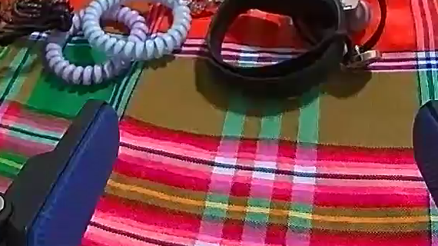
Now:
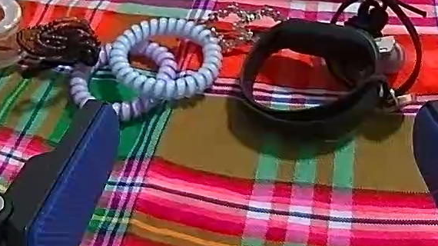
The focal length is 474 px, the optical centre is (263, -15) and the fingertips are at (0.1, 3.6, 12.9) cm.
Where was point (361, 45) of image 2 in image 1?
[326, 3]
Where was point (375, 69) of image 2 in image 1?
[339, 25]
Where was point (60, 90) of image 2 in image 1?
[36, 56]
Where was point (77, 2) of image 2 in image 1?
out of view
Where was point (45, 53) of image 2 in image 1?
[22, 22]
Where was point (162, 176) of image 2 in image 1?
[131, 134]
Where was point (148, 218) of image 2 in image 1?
[117, 176]
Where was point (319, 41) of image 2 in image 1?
[286, 1]
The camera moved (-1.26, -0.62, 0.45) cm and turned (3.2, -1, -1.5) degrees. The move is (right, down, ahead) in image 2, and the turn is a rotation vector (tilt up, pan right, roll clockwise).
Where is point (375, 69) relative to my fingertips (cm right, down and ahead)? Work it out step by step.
In image 1: (339, 25)
Lens distortion: too large to triangulate
Estimated depth: about 19.4 cm
Right of the camera: about 4.8 cm
Down from the camera: about 3.5 cm
Offset = (right, down, depth) - fingertips = (4.8, 3.5, 19.4) - (0.1, 3.6, 12.9) = (4.7, -0.1, 6.5) cm
Between the fingers? no
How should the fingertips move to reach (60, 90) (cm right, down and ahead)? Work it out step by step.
In image 1: (36, 56)
Lens distortion: too large to triangulate
Estimated depth: about 22.2 cm
Right of the camera: about -10.3 cm
Down from the camera: about 5.4 cm
Offset = (right, down, depth) - fingertips = (-10.3, 5.4, 22.2) - (0.1, 3.6, 12.9) = (-10.4, 1.8, 9.3) cm
Between the fingers? no
